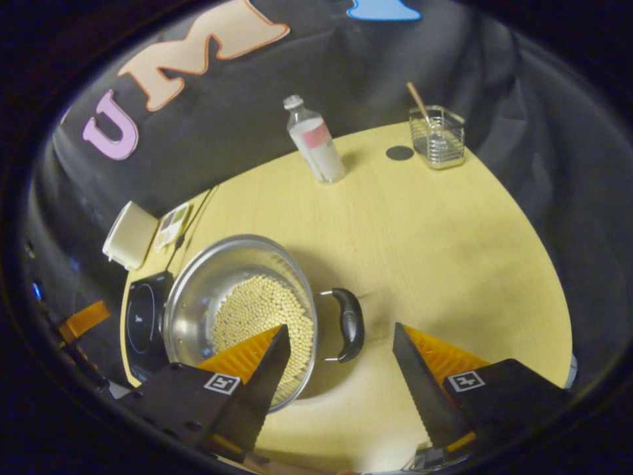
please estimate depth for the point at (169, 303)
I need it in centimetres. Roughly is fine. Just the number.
27

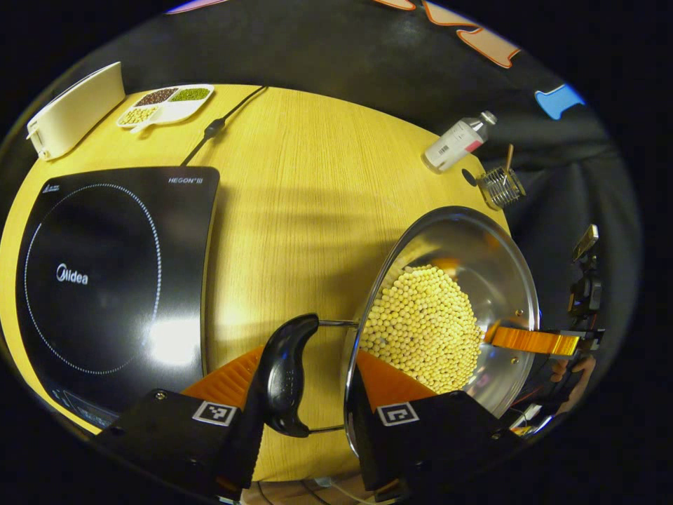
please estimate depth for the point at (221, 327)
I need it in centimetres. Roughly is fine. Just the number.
18

